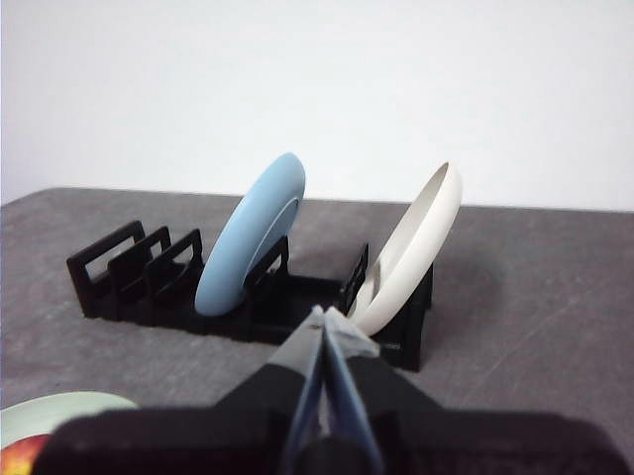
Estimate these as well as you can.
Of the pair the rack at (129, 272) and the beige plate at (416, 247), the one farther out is the rack.
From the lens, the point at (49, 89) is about 0.928 m away.
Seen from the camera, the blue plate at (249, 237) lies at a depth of 0.404 m.
